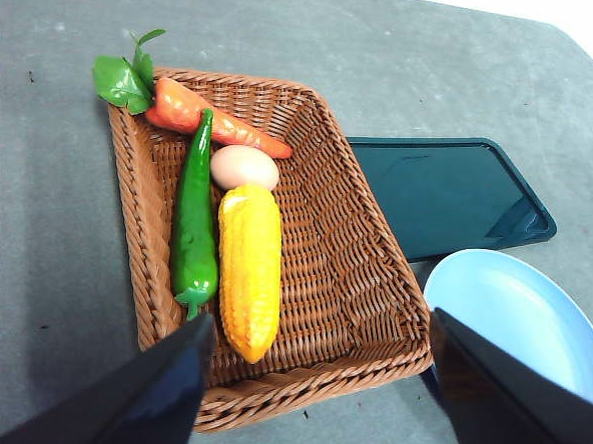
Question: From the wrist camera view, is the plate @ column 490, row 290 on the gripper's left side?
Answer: No.

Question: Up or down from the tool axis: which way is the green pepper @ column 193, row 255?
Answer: down

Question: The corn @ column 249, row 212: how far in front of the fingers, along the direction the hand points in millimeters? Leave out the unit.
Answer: 218

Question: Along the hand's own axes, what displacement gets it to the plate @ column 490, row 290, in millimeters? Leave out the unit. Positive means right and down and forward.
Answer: [170, 166, 304]

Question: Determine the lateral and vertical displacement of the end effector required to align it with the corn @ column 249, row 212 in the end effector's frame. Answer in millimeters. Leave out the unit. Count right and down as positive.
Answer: [-57, 49]

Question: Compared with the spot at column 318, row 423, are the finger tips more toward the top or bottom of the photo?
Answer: Top.

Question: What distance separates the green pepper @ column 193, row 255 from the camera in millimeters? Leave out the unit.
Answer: 321

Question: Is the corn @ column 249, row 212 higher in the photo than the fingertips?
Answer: Yes.

